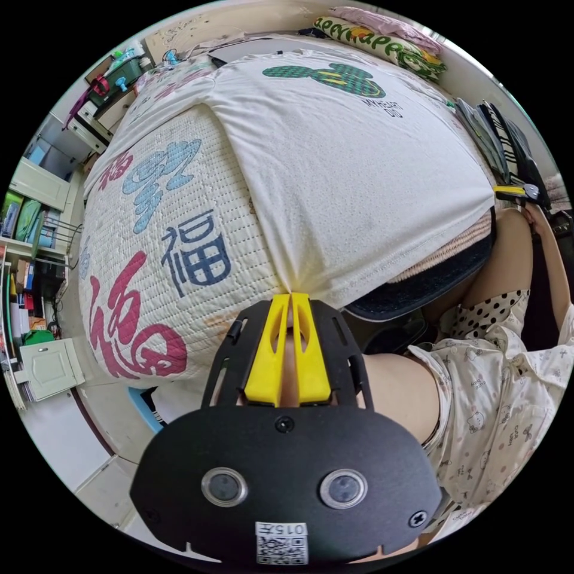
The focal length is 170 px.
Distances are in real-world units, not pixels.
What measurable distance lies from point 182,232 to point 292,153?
0.18 meters

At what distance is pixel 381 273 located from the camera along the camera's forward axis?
0.19 m

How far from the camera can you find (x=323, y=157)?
7.18 inches

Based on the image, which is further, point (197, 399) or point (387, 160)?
point (197, 399)

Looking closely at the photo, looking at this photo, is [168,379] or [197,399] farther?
[197,399]

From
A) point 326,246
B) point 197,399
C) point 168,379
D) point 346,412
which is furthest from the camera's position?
point 197,399

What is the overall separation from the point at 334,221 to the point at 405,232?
0.330 feet

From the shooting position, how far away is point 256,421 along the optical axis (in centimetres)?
4.6

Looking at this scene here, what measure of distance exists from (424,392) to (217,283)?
388 millimetres

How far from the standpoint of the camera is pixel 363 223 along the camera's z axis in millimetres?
180

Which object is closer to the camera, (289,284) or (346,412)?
(346,412)

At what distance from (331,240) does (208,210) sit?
0.16m

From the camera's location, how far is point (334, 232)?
0.18 metres

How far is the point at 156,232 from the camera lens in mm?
184

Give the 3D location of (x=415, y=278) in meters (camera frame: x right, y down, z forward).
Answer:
(0.178, -0.019, 0.200)

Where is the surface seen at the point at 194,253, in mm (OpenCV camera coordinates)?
(-115, -46, 180)

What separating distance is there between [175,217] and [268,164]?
0.480ft

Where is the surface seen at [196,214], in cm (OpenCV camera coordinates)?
(-12.3, -10.2, 18.6)

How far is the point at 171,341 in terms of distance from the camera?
0.19 meters

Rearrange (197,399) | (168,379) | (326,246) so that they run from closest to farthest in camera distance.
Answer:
(326,246) → (168,379) → (197,399)

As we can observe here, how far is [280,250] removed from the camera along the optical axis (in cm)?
18.1

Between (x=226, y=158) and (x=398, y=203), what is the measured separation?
261 mm

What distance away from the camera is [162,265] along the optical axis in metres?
0.18
